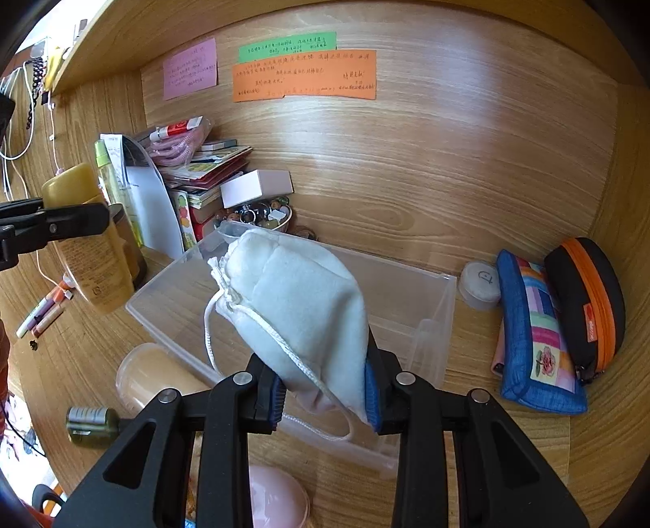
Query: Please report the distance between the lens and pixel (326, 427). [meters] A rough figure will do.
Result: 0.17 meters.
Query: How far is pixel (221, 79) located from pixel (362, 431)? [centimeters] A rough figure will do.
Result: 46 centimeters.
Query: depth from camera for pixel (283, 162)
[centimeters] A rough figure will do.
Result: 33 centimeters.
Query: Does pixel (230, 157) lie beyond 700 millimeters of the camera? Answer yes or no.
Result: No.
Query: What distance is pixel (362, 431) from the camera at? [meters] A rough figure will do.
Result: 0.17 meters.
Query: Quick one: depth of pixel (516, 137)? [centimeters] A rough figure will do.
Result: 18 centimeters.
